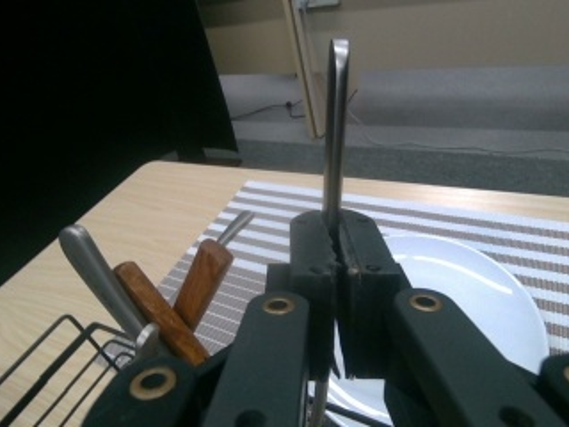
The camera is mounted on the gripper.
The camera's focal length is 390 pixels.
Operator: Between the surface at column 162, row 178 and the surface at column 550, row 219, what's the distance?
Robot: About 1.7 ft
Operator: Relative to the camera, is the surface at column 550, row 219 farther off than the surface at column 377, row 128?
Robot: No
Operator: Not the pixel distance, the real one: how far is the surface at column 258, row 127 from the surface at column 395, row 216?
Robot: About 5.8 ft
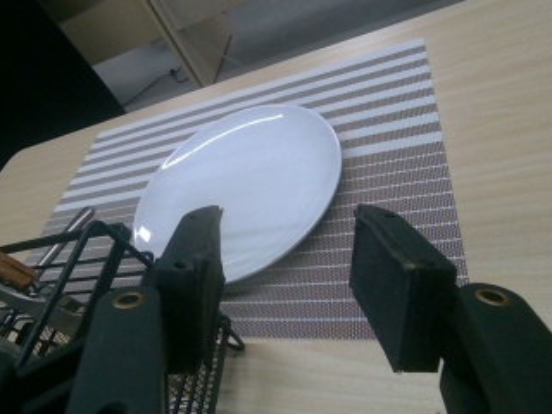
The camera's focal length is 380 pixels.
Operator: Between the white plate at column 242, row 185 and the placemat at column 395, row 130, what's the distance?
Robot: About 0.5 ft
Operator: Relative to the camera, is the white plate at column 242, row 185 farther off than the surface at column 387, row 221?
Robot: Yes
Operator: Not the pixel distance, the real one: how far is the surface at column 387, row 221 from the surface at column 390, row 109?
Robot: About 0.9 ft
